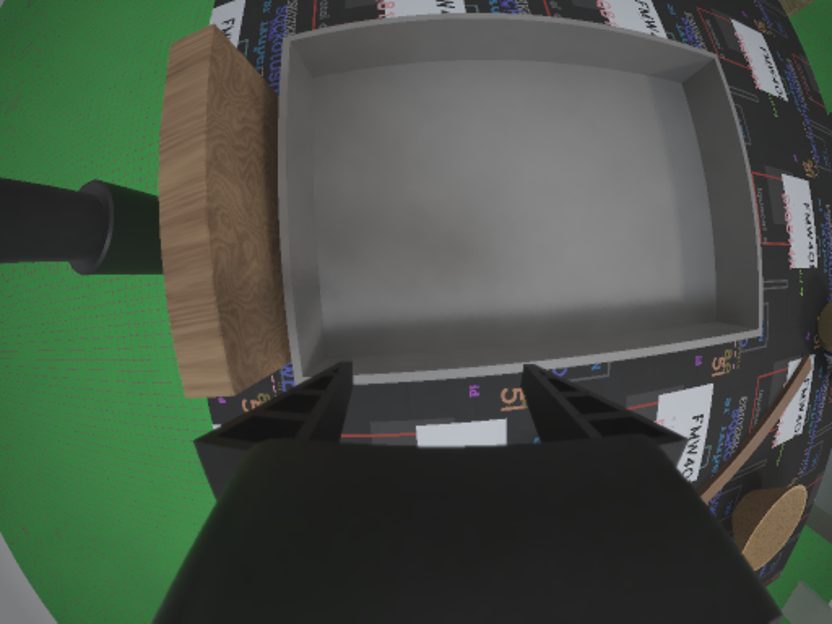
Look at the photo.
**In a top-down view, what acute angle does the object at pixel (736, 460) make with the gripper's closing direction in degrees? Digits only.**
41

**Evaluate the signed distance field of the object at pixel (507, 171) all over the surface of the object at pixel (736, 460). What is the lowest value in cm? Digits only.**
13.7

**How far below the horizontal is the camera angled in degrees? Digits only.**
84

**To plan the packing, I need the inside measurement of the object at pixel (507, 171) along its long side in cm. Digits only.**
31.0

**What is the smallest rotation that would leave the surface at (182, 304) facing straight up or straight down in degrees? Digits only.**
0

